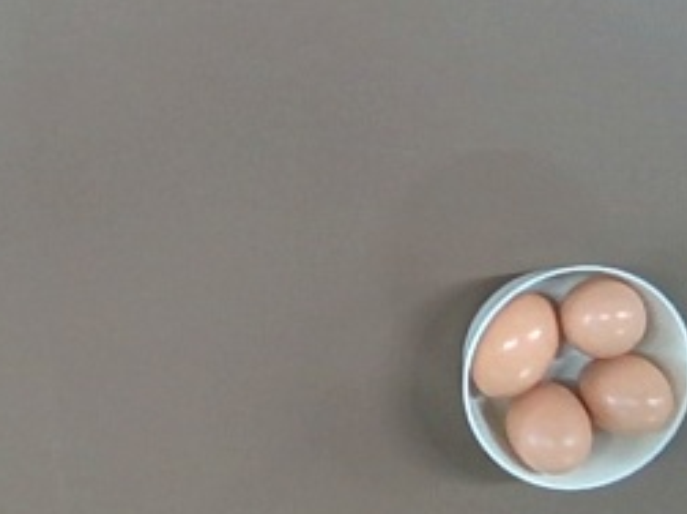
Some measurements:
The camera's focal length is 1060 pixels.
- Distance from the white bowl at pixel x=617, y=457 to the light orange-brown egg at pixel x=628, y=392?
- 0.037 meters
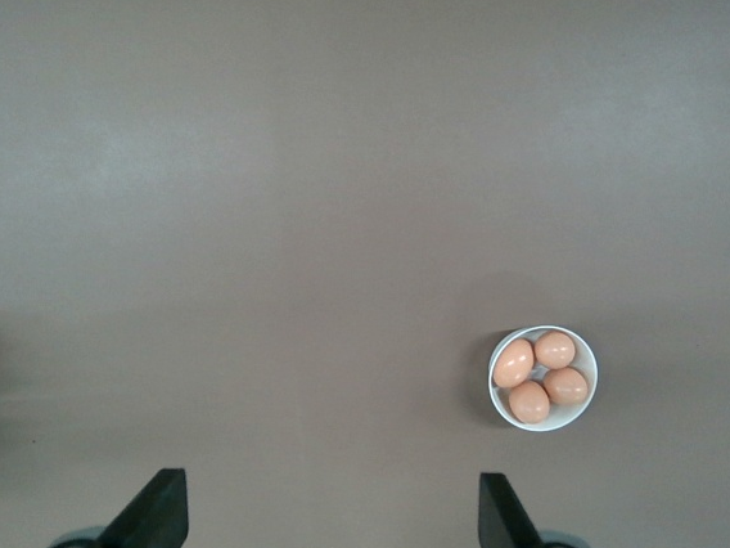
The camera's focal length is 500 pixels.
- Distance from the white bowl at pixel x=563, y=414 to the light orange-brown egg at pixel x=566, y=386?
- 0.034 meters
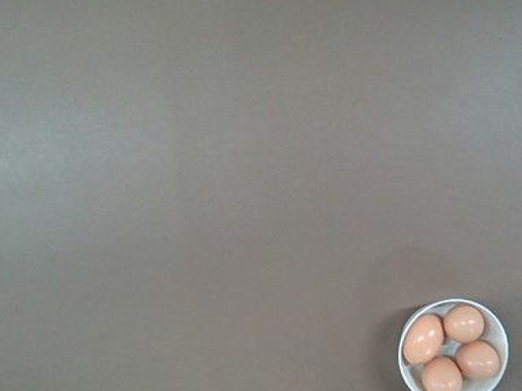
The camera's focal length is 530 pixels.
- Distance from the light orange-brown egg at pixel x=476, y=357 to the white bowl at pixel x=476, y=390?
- 0.037 meters
